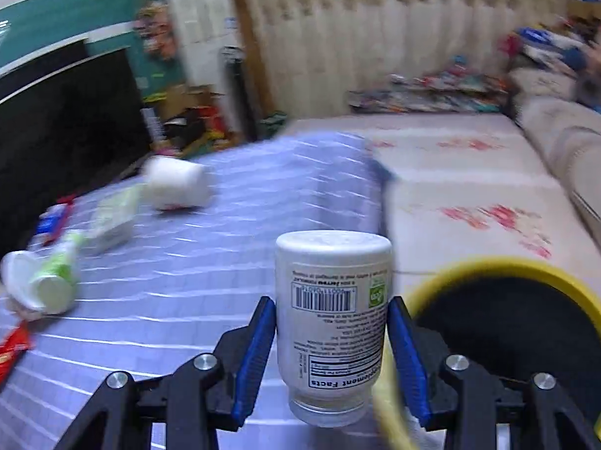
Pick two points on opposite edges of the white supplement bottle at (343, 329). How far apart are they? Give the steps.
True size ≈ 4.1 cm
Endpoints: (277, 329), (385, 329)
Size in the image = 385 - 277 = 108 px
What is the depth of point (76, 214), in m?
0.445
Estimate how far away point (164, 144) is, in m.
1.805
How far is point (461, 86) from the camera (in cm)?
202.2
